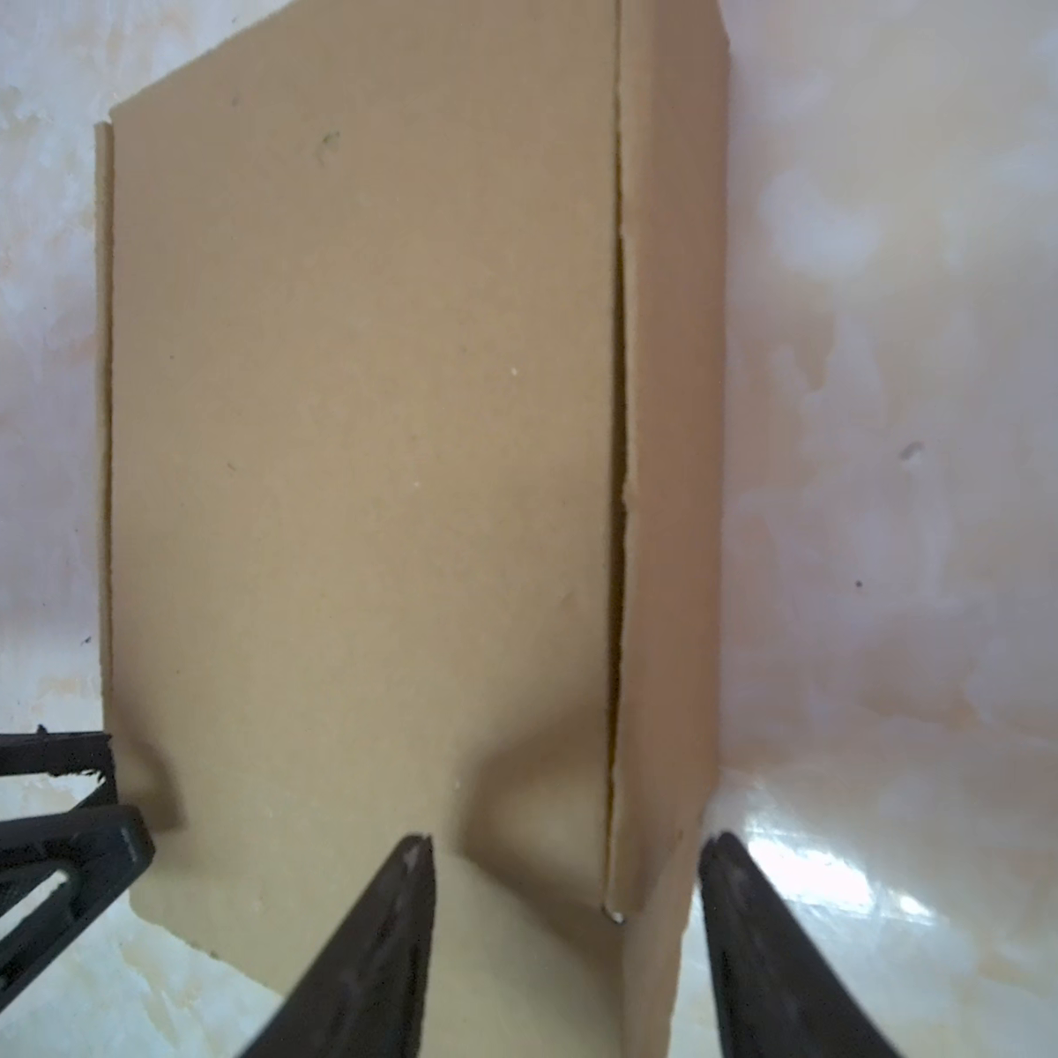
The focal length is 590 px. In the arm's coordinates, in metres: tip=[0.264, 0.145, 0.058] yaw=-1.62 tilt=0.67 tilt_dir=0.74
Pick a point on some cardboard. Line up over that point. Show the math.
Cardboard: pixel (413, 196)
Spot straight below the gripper: (558, 869)
Error right in the picture: about -0.027 m
Error up in the picture: about 0.107 m
Picture right, in the arm's axes = (cos(yaw), sin(yaw)) = (cos(-1.62), sin(-1.62)) = (-0.049, -0.999)
Picture up, in the arm's axes = (-sin(yaw), cos(yaw)) = (0.999, -0.049)
Move = error right * picture right + error up * picture up = -0.027 * (-0.049, -0.999) + 0.107 * (0.999, -0.049) = (0.108, 0.022) m
Goal = tip + move = (0.264, 0.145) + (0.108, 0.022) = (0.372, 0.167) m
Distance to move = sqrt(0.108^2 + 0.022^2) = 0.110 m
Lined up before moving (within 0.02 m)? 0.110 >= 0.02, so no
